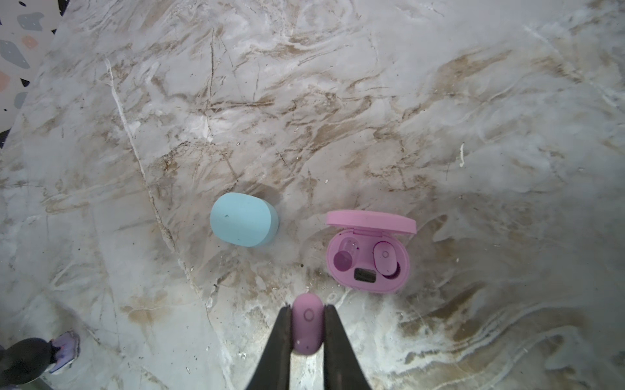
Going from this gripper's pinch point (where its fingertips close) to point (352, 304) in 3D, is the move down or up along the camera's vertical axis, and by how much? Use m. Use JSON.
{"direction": "down", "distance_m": 0.033}

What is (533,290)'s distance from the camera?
5.83 inches

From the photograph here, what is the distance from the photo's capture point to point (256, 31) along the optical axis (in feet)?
0.841

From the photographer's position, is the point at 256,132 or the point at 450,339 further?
the point at 256,132

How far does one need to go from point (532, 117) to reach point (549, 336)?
0.474ft

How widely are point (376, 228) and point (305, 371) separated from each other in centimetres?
12.8

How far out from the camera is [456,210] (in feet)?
0.554

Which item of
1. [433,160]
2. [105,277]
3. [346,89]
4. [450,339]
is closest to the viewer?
[450,339]

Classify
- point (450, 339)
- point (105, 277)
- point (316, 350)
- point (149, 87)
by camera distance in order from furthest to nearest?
point (149, 87), point (105, 277), point (450, 339), point (316, 350)

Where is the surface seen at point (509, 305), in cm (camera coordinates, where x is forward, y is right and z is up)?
(15.0, 13.9, -7.2)

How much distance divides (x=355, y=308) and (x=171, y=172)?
0.758 feet

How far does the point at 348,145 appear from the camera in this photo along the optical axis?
0.201 m

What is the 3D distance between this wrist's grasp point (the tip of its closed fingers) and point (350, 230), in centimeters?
8.3

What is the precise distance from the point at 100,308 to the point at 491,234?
0.375 metres

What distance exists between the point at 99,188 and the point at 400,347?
0.360m

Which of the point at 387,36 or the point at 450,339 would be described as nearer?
the point at 450,339

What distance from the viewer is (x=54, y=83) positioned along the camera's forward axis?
1.112ft

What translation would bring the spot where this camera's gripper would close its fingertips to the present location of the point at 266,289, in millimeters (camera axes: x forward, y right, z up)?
(99, -35, -30)

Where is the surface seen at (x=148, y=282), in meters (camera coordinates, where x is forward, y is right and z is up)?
(0.226, -0.163, -0.087)

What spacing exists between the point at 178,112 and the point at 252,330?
0.239 m

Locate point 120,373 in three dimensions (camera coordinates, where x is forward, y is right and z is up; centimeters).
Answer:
(21.3, -18.2, -16.6)

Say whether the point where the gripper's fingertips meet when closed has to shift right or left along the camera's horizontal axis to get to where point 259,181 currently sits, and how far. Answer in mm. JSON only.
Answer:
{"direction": "left", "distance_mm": 47}

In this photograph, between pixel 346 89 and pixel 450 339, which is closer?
pixel 450 339

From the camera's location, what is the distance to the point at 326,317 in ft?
0.274

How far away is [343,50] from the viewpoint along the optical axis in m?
0.222

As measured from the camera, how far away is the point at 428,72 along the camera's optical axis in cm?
19.6

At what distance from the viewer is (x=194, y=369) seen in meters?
0.196
